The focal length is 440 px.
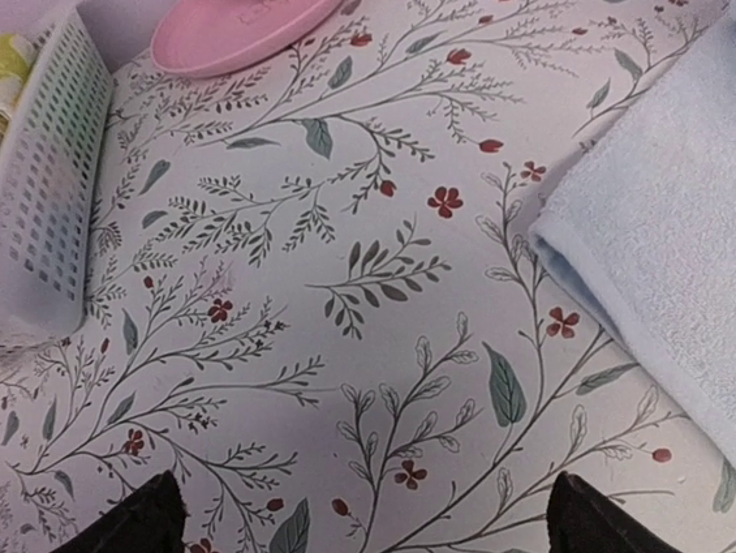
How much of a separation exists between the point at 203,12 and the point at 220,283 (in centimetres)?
29.4

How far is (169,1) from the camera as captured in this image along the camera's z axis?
36.6cm

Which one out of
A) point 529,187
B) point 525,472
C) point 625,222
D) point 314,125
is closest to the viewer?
point 525,472

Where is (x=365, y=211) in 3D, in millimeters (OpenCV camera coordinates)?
(-1, -32, 220)

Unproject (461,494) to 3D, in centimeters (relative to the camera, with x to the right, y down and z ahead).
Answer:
(3.7, 8.5, 15.6)

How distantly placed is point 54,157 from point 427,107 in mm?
247

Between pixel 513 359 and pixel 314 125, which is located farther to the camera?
pixel 314 125

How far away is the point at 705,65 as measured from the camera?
7.48 inches

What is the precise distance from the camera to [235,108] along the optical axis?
0.288m

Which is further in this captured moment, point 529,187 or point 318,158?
point 318,158

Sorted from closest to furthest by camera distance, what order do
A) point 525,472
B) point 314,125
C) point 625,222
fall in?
point 525,472
point 625,222
point 314,125

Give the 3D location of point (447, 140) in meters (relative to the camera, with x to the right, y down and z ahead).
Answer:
(0.041, -0.071, 0.222)

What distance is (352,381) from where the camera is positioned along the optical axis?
0.617 ft

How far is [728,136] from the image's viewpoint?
0.565 ft

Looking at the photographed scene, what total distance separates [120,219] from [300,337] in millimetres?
179

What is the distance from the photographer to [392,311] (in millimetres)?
195

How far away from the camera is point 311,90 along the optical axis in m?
0.269

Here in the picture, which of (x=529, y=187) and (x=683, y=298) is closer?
(x=683, y=298)

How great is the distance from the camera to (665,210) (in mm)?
172

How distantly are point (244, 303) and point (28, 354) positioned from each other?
17.9 centimetres

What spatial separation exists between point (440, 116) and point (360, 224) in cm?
7.6

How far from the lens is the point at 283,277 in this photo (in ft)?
0.720

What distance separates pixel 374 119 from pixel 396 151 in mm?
30
